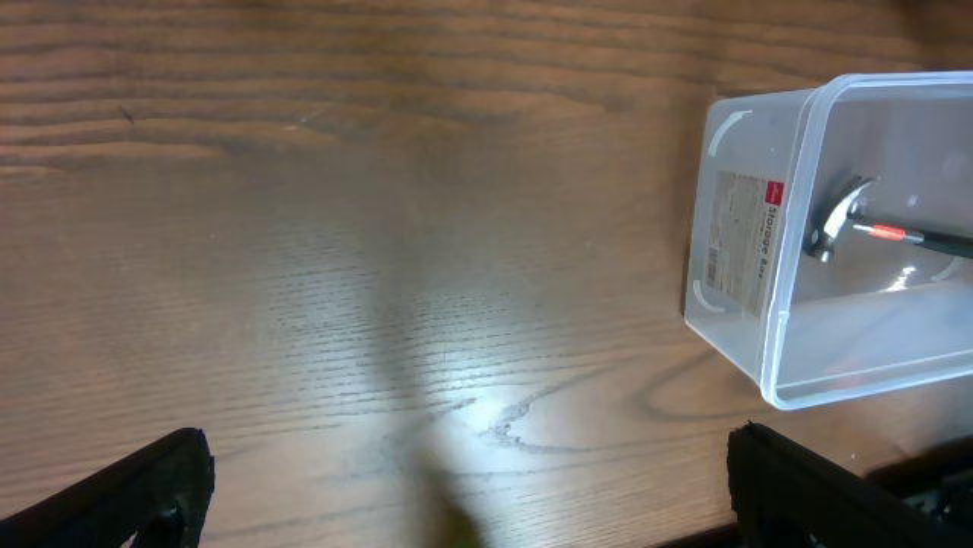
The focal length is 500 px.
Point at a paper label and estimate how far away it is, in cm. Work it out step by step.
Location: (745, 221)
Opposite edges: (733, 299), (752, 177)
Apparent span = sqrt((752 - 733)^2 + (299 - 177)^2) = 123 px
True span: about 7.5 cm
Distance from the camera = focal length * true span / apparent span = 500 * 7.5 / 123 = 30.5 cm
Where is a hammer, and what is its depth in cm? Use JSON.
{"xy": [843, 210], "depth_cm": 37.4}
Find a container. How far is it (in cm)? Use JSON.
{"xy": [846, 328], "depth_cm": 42.2}
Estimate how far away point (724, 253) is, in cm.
31.6
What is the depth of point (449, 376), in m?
0.34
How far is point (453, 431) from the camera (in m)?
0.36
